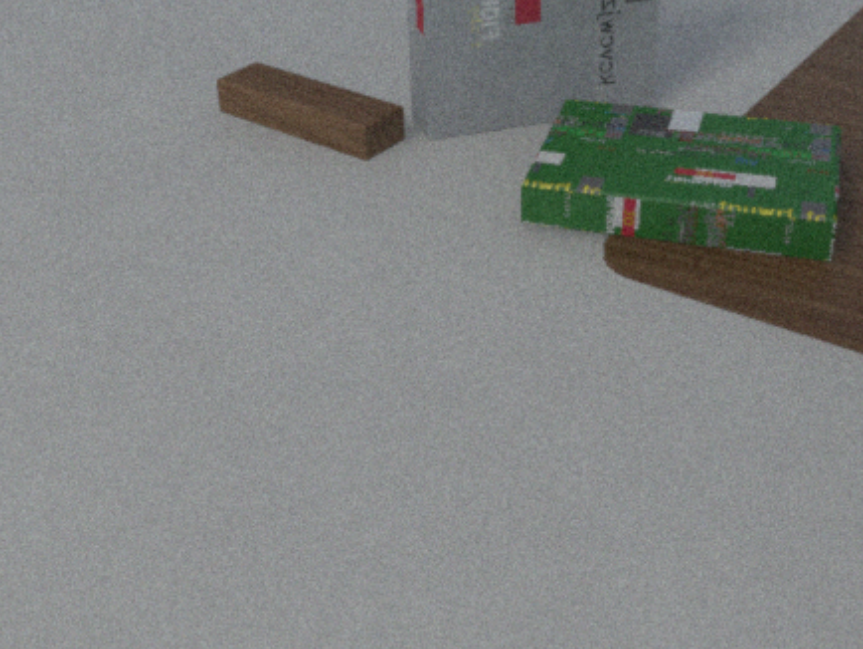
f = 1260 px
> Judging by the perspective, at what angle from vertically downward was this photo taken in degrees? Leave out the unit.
56
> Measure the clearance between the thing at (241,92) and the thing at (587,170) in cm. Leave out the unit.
5.2
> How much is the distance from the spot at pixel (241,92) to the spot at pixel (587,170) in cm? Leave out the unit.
13.5
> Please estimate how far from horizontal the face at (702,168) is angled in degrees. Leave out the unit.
0
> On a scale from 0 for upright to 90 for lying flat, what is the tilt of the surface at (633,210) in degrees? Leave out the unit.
1
